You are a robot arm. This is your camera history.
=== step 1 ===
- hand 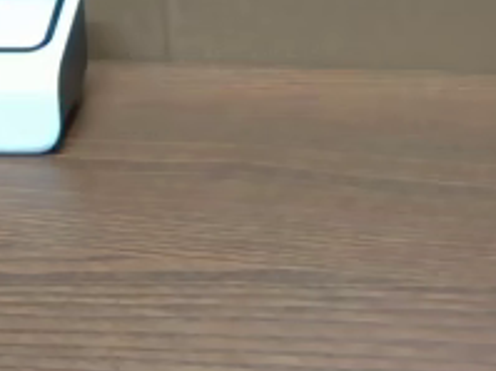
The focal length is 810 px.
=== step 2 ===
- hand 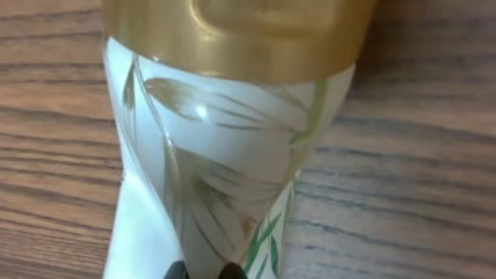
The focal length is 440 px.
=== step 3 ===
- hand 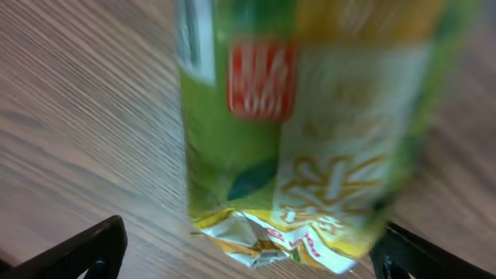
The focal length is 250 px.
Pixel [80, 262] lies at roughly 7.1 centimeters from the camera.
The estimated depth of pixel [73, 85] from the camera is 11.9 centimeters.
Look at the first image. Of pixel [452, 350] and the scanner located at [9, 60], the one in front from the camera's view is pixel [452, 350].
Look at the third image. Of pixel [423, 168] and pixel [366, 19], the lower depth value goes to pixel [366, 19].
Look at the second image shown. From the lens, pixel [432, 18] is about 10.3 centimeters away.
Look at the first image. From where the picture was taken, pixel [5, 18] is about 52.9 centimeters away.
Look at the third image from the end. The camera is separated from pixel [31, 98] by 50.1 centimeters.
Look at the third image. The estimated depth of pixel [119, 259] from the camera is 9.2 centimeters.
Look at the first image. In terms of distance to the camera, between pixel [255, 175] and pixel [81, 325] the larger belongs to pixel [255, 175].
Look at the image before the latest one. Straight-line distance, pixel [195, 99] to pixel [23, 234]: 10.0 centimeters.
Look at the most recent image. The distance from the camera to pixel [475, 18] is 7.3 centimeters.
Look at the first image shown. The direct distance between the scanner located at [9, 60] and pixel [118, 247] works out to 15.4 centimeters.
